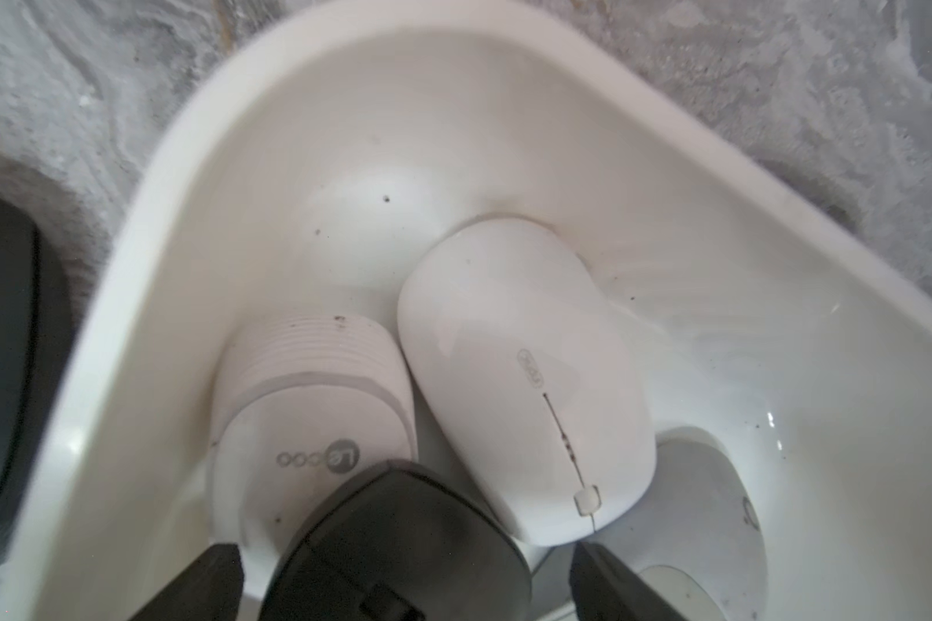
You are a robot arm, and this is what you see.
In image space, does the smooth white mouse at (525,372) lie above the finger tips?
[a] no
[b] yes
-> [b] yes
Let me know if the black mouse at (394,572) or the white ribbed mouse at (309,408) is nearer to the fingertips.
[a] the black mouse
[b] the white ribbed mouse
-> [a] the black mouse
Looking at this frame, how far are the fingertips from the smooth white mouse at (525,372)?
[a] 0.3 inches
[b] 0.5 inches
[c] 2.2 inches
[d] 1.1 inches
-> [c] 2.2 inches
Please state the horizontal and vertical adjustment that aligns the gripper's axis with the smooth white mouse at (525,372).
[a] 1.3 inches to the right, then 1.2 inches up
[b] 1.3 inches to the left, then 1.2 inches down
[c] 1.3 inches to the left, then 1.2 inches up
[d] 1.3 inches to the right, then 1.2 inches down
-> [a] 1.3 inches to the right, then 1.2 inches up
